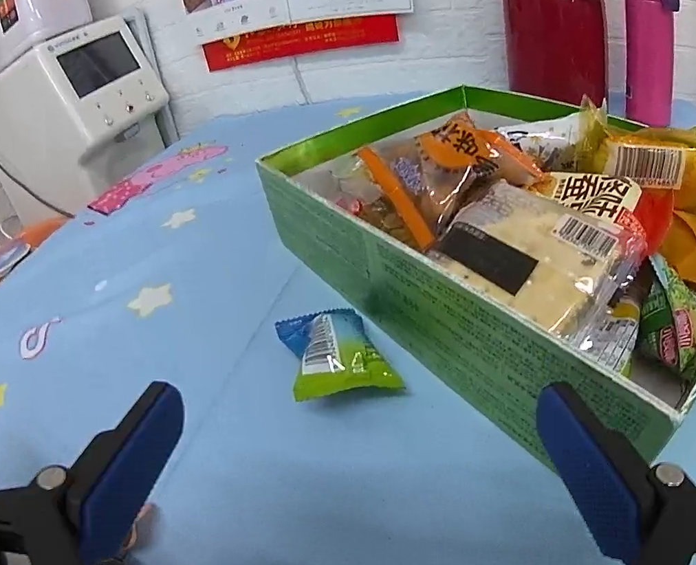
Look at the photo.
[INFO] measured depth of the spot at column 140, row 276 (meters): 0.325
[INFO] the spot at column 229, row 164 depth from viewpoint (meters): 0.500
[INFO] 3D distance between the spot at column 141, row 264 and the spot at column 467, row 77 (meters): 0.512
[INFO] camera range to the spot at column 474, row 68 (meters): 0.548
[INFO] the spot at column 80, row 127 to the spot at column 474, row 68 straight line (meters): 0.631
